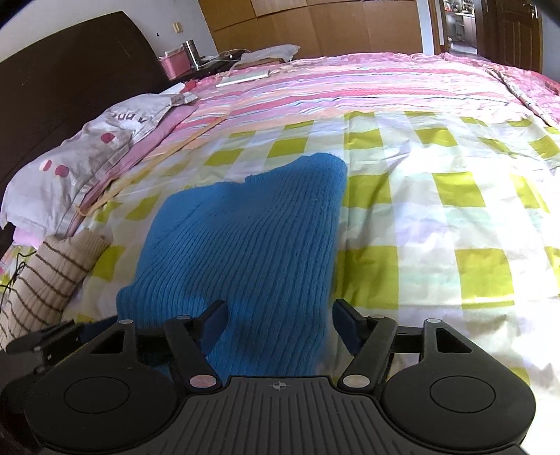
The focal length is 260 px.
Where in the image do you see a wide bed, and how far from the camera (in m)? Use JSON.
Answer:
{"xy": [437, 217], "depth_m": 0.221}

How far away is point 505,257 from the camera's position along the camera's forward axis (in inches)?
6.74

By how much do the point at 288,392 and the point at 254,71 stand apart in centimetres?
115.9

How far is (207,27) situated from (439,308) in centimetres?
244.0

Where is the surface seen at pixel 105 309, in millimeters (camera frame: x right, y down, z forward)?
(-212, 81, 256)

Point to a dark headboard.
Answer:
[70,70]

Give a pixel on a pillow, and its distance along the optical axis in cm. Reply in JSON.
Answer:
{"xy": [87, 150], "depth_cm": 46.6}

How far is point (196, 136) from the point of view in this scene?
579 millimetres

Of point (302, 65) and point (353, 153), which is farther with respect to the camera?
point (302, 65)

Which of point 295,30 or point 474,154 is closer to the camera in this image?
point 474,154

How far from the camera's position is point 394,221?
0.751ft

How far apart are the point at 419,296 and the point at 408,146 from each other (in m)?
0.210

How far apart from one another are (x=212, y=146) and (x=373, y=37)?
186.7 centimetres

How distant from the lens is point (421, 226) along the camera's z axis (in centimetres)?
21.9

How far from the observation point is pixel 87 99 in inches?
28.11

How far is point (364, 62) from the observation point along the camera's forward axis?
0.699 meters

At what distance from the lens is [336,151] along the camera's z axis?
1.096ft

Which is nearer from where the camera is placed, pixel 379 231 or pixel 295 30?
pixel 379 231

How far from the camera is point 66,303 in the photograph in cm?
27.9

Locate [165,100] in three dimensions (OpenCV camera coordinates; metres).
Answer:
(-0.365, -0.445, 0.675)
